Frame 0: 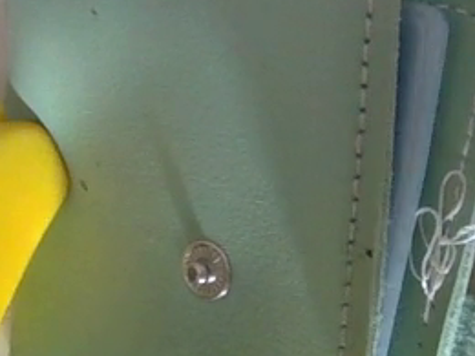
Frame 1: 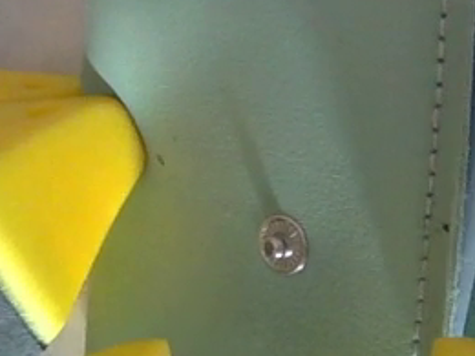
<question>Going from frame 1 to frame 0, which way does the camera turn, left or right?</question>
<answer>Right.</answer>
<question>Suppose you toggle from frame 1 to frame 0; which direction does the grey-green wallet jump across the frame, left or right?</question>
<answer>Left.</answer>
